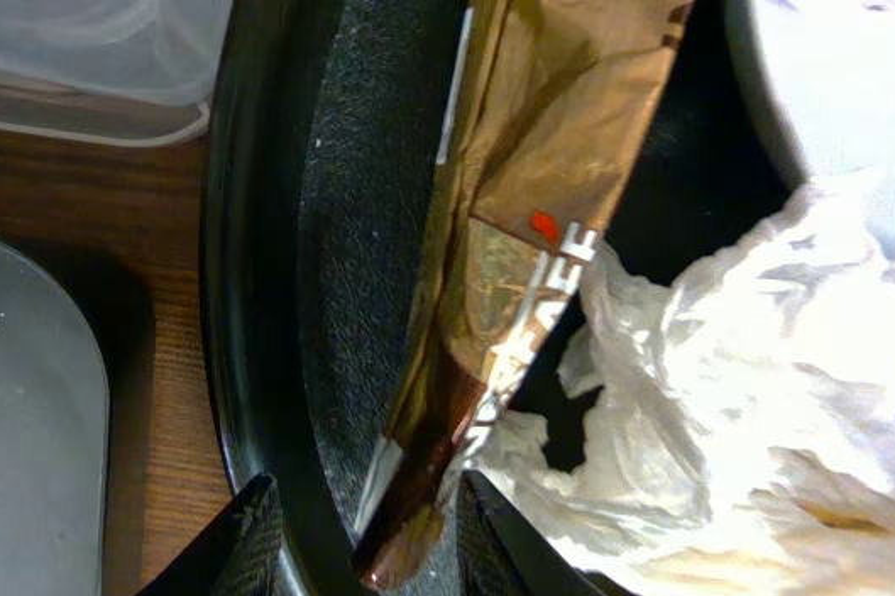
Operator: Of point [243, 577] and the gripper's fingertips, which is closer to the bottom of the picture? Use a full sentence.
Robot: Point [243, 577] is closer to the bottom edge than the gripper's fingertips.
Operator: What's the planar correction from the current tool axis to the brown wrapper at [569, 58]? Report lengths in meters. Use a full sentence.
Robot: The in-plane displacement from the gripper axis to the brown wrapper at [569, 58] amounts to 0.033 m right and 0.069 m up.
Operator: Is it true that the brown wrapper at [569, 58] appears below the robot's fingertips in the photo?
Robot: No.
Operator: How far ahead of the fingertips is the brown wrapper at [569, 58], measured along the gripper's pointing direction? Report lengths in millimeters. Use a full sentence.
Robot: Along where the gripper points, the separation between its tips and the brown wrapper at [569, 58] is 29 mm.
